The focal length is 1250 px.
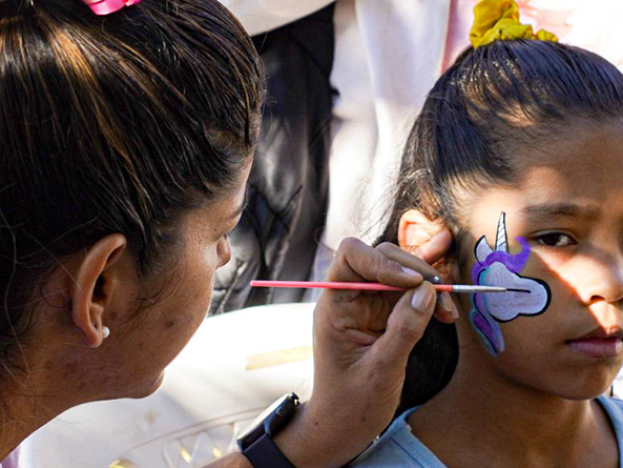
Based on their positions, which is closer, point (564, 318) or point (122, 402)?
point (564, 318)

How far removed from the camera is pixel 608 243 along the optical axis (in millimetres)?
1508

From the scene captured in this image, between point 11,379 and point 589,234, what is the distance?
27.6 inches

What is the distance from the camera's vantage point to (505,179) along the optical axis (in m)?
1.56

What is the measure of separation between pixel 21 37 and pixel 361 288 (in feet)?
1.70

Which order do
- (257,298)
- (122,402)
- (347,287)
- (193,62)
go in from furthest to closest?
(257,298) → (122,402) → (347,287) → (193,62)

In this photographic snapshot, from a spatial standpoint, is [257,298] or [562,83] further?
[257,298]

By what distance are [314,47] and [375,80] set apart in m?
0.16

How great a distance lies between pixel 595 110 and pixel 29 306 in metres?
0.75

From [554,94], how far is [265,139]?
0.72 metres

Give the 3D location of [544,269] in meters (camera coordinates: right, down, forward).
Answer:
(0.28, 0.04, 1.50)

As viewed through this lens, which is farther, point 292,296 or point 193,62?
point 292,296

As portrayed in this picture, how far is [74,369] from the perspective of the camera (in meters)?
1.29

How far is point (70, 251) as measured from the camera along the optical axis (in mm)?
1199

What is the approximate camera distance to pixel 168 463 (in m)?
1.96

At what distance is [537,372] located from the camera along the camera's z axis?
5.04 feet

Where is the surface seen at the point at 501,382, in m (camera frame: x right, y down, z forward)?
(0.24, 0.19, 1.58)

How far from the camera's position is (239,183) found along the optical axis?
4.37ft

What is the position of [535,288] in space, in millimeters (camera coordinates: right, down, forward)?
(271, 66, 1507)

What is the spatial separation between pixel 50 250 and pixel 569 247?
648mm

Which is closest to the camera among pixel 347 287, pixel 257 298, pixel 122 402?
pixel 347 287

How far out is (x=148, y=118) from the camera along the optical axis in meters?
1.19

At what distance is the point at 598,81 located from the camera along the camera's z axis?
1.60 metres
